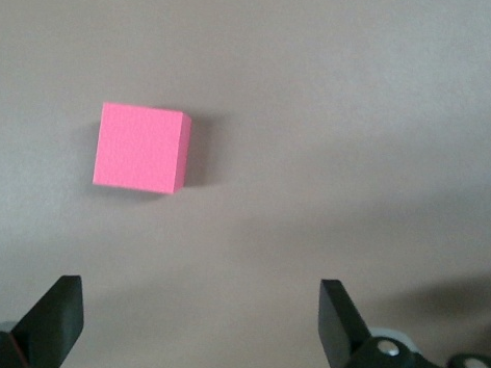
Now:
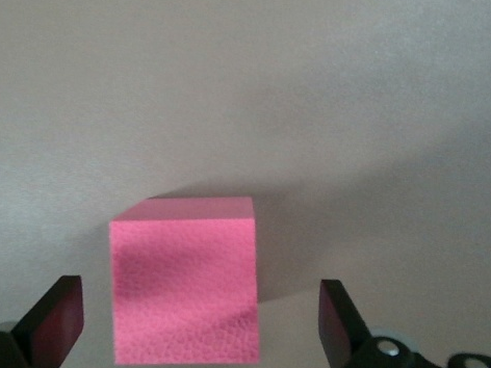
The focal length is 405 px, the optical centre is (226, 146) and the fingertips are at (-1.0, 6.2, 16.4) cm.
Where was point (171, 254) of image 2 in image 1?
[134, 126]
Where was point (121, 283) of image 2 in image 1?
[103, 137]
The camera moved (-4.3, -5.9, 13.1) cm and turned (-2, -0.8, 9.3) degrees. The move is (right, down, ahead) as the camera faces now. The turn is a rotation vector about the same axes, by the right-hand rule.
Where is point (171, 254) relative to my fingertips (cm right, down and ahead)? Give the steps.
Match in image 1: (134, 126)
Lens distortion: small
With the camera's turn undone = (134, 126) rotated by (2, 0.8, -9.3) degrees = (137, 127)
Shift in y = 127 - 254 = -127 px
Pixels from centre = 127 - 146 = -19 px
Depth = (focal length * move down - pixels from centre * move ahead) / shift = (405 * (-5.9) - (-19) * 13.1) / (-127) = (-2389.5 - (-248.9)) / (-127) = -2140.6 / (-127) = 16.9 cm
Right of the camera = (x - centre x) * depth / focal length = (171 - 226) * 16.9 / 405 = -2.3 cm
Down from the camera = (y - centre y) * depth / focal length = (254 - 146) * 16.9 / 405 = 4.5 cm
Offset = (right, down, depth) - fingertips = (-2.3, 4.5, 16.9) - (-1.0, 6.2, 16.4) = (-1.3, -1.7, 0.5) cm
Is that point where the fingertips would close? maybe
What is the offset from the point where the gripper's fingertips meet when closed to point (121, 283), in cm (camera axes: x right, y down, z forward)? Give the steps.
Match in image 1: (103, 137)
Lens distortion: small
With the camera's turn undone = (103, 137) rotated by (2, 0.8, -9.3) degrees = (108, 142)
Shift in y = 142 - 283 = -141 px
Pixels from centre = 142 - 146 = -4 px
Depth = (focal length * move down - pixels from centre * move ahead) / shift = (405 * (-5.9) - (-4) * 13.1) / (-141) = (-2389.5 - (-52.4)) / (-141) = -2337.1 / (-141) = 16.6 cm
Right of the camera = (x - centre x) * depth / focal length = (121 - 226) * 16.6 / 405 = -4.3 cm
Down from the camera = (y - centre y) * depth / focal length = (283 - 146) * 16.6 / 405 = 5.6 cm
Offset = (right, down, depth) - fingertips = (-4.3, 5.6, 16.6) - (-1.0, 6.2, 16.4) = (-3.3, -0.6, 0.2) cm
Is that point where the fingertips would close? maybe
